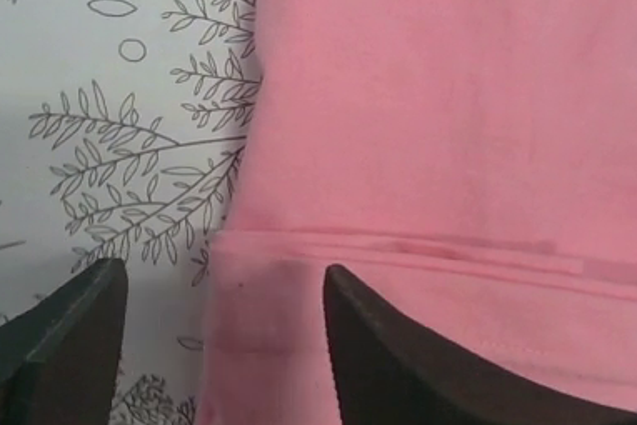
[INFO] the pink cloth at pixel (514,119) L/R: right
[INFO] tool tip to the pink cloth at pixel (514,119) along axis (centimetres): 5.2
